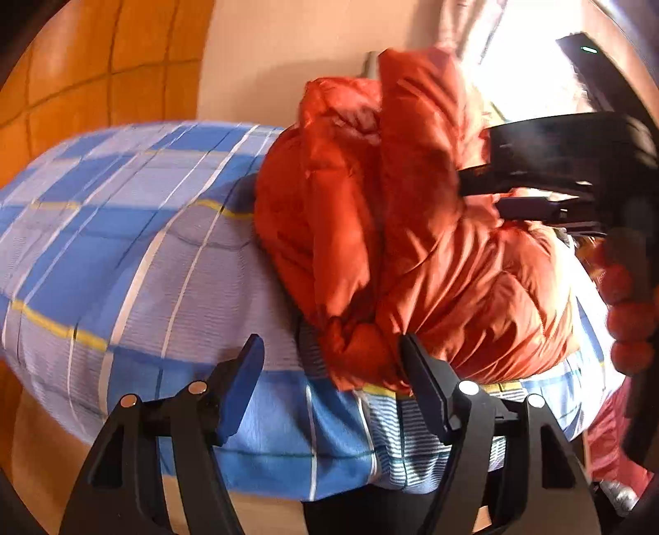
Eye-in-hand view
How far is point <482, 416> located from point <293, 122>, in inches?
62.2

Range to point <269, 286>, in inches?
7.3

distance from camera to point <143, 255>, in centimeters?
17.4

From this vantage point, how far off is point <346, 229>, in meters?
0.128

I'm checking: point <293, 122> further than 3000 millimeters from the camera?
No.

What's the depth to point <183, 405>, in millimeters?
65

